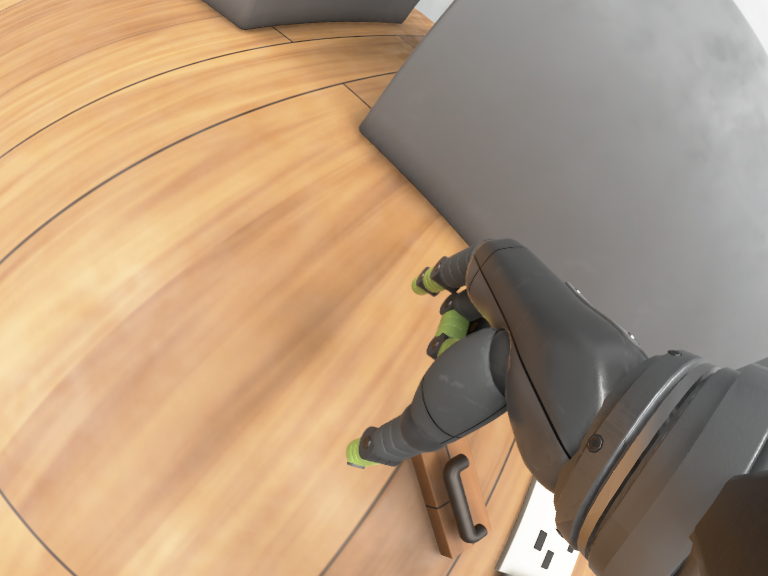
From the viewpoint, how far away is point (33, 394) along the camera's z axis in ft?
0.44

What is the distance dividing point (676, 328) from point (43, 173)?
2.484ft

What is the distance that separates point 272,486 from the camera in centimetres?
21.5

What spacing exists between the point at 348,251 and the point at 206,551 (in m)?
0.31

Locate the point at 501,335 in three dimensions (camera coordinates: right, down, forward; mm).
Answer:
(37, 15, 97)

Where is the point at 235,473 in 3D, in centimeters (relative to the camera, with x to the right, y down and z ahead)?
(-11.4, 14.2, 20.5)

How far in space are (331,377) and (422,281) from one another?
13.1cm

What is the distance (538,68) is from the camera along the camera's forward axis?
0.820 feet

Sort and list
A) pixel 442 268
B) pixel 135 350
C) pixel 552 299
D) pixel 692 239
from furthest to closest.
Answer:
pixel 692 239, pixel 135 350, pixel 442 268, pixel 552 299

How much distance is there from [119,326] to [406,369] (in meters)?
0.27

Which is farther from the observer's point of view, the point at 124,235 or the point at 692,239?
the point at 692,239

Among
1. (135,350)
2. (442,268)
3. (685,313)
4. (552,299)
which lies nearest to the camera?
(552,299)

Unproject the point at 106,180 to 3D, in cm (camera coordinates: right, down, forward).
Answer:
(-26.4, -10.2, 22.1)

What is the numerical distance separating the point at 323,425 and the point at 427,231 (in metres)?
0.27

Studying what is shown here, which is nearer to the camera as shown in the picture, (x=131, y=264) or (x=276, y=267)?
(x=131, y=264)

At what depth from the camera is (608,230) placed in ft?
1.02

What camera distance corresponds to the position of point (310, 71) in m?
0.42

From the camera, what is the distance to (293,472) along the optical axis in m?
0.23

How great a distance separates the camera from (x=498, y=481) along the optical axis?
32.3 centimetres

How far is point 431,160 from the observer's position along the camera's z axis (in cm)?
38.9

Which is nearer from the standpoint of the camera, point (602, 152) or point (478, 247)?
point (478, 247)

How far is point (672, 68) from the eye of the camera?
0.551 feet

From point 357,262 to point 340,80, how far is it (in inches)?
12.99
